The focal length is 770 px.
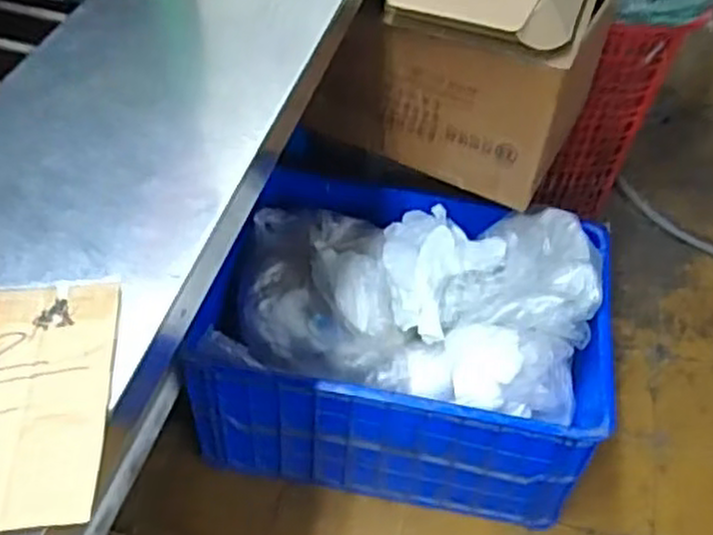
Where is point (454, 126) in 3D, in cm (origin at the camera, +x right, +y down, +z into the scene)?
(14.6, -20.8, 112.9)

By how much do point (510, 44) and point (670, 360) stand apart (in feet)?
2.819

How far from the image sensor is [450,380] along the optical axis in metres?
1.130

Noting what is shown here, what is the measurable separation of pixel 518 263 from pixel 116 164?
0.737m

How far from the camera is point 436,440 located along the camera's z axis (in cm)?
112.3

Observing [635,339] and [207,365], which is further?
[635,339]

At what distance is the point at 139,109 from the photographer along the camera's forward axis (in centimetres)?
67.6

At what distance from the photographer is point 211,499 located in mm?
1259

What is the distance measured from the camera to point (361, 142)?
4.024 ft

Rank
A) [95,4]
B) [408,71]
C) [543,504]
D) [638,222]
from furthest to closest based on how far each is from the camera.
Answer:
[638,222], [543,504], [408,71], [95,4]

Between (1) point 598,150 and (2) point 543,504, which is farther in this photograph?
(1) point 598,150

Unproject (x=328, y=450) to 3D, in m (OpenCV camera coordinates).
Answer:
(-0.044, 0.291, 1.227)

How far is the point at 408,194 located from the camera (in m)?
1.355

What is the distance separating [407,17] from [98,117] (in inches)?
19.46

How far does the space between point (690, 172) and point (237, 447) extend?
1.367 metres

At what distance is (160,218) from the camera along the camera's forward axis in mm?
594

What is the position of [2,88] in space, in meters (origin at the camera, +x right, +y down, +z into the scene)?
(-0.305, -0.155, 0.690)

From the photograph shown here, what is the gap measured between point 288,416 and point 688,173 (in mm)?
1308

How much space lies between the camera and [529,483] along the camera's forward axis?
3.867 feet

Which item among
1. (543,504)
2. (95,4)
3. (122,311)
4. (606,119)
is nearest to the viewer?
(122,311)

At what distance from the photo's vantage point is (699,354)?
5.105 ft

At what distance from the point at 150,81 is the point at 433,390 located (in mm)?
640

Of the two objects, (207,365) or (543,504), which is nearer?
(207,365)
